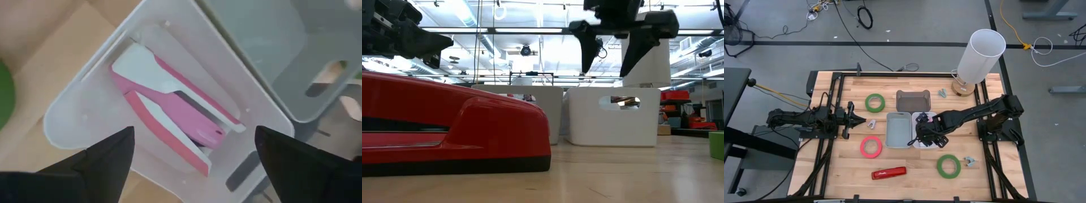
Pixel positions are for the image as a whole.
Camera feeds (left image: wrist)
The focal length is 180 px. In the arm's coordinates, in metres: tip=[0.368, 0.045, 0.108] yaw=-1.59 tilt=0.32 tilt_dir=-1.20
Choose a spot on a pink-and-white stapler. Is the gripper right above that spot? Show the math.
Pink-and-white stapler: at (176, 113)
Where the gripper would land: (166, 103)
Offset right in the image ~ 0.010 m
Offset up in the image ~ -0.012 m
Image right, in the arm's axes = (cos(yaw), sin(yaw)) = (cos(-1.59), sin(-1.59)) = (-0.019, -1.000)
Image up, in the arm's axes = (-sin(yaw), cos(yaw)) = (1.000, -0.019)
Move = offset right * image right + offset up * image up = 0.010 * (-0.019, -1.000) + (-0.012) * (1.000, -0.019) = (-0.012, -0.010) m
New position = tip + move = (0.368, 0.045) + (-0.012, -0.010) = (0.356, 0.035) m
Distance to move = sqrt((-0.012)**2 + (-0.010)**2) = 0.016 m
Lined up (within 0.02 m)? 0.016 < 0.02, so yes
